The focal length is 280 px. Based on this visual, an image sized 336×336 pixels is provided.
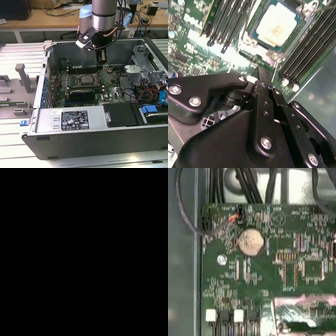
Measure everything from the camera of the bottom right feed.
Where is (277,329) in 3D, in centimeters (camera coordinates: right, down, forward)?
(2.0, 6.1, 22.2)

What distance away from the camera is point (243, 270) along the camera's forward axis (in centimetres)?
23.0

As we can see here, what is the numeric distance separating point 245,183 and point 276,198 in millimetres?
28

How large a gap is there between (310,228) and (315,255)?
22 millimetres

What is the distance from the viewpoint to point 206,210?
232mm

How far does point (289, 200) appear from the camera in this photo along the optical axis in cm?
23.6

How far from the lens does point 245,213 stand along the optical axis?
0.228 metres

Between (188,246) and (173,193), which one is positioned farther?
(188,246)

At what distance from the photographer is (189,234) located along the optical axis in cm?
21.8

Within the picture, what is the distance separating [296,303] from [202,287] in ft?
0.248

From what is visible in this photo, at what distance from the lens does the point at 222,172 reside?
24.6 cm

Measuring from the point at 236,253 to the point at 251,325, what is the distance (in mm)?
58

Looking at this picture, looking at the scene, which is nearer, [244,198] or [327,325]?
[327,325]

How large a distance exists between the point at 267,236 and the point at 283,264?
0.026 meters

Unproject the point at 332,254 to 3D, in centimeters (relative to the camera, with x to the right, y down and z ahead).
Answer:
(6.1, 0.2, 20.5)

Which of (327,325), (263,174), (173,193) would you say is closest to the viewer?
(173,193)

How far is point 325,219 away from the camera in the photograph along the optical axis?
21.7 centimetres

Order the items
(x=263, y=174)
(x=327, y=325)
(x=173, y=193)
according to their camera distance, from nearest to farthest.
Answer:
(x=173, y=193) < (x=327, y=325) < (x=263, y=174)

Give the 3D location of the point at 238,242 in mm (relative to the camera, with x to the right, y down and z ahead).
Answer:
(-9, -8, 224)

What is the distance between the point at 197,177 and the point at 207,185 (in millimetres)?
19

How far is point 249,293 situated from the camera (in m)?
0.230

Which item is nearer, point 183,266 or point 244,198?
point 183,266

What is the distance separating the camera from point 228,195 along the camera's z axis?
24.7 centimetres
